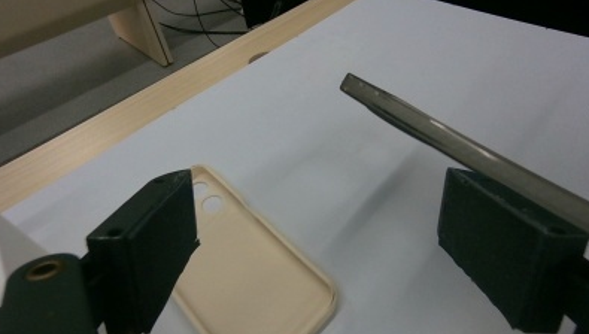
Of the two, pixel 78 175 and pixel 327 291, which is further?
pixel 78 175

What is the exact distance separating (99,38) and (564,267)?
2.450 m

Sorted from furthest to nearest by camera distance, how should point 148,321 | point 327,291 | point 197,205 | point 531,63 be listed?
1. point 531,63
2. point 197,205
3. point 327,291
4. point 148,321

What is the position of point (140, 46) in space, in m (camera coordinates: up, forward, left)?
(0.665, 1.770, 0.850)

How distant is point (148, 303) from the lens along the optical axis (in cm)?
6.9

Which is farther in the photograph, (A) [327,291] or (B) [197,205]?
(B) [197,205]

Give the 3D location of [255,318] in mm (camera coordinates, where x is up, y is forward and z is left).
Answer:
(-98, 209, 25)

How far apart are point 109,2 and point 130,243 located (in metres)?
1.686

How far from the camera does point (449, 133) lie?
14.5cm

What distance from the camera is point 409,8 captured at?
1.557ft

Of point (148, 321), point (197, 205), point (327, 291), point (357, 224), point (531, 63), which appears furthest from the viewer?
point (531, 63)

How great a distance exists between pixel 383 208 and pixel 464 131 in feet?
0.400

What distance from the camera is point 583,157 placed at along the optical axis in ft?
0.914

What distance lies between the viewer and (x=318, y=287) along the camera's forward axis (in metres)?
0.220

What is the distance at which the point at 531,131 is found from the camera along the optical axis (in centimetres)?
30.1

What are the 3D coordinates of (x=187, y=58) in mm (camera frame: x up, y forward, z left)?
(579, 1716, 574)

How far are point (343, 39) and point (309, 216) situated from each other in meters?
0.278

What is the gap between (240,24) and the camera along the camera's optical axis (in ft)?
6.240

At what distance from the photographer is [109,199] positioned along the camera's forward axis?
284mm

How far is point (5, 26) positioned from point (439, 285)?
163.3 centimetres

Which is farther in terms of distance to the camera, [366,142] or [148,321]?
[366,142]

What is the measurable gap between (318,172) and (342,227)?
5.9 centimetres

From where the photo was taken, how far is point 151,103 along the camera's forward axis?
0.408 meters
